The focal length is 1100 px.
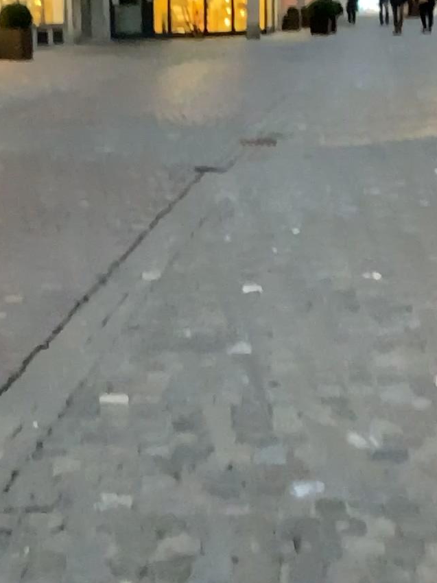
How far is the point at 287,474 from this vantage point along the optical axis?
9.46 ft

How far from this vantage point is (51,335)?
13.0 ft

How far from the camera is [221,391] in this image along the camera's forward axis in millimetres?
3455

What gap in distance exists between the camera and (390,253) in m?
4.73

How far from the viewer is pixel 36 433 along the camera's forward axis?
3175mm

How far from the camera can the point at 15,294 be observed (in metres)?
4.35

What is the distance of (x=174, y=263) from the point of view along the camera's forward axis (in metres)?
4.70

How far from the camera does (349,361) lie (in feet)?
12.1

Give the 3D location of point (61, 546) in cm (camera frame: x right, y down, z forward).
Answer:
(-36, 58, 257)

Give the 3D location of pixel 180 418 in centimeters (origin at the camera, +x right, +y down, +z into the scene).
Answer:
(-11, 37, 327)

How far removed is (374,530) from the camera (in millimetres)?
2592
